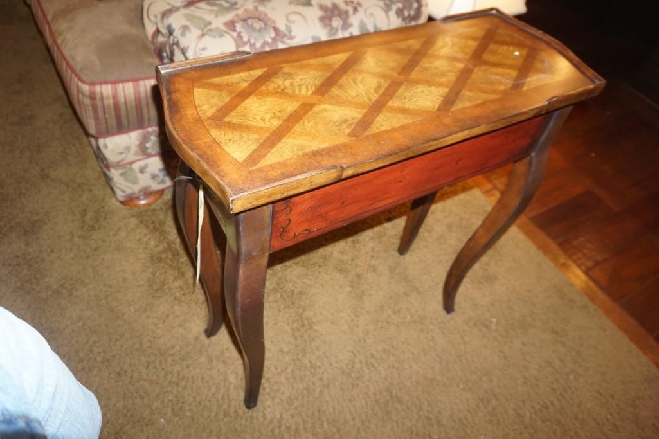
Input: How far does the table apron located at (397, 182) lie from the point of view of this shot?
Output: Estimated at 76.5 cm.
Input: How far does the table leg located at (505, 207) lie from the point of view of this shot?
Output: Estimated at 99.4 cm.
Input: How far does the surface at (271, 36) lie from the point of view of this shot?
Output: Estimated at 103.2 cm.
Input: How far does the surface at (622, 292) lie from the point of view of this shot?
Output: Estimated at 136.0 cm.
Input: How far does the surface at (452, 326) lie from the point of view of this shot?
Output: Estimated at 122.2 cm.
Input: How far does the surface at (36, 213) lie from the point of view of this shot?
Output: Estimated at 129.8 cm.
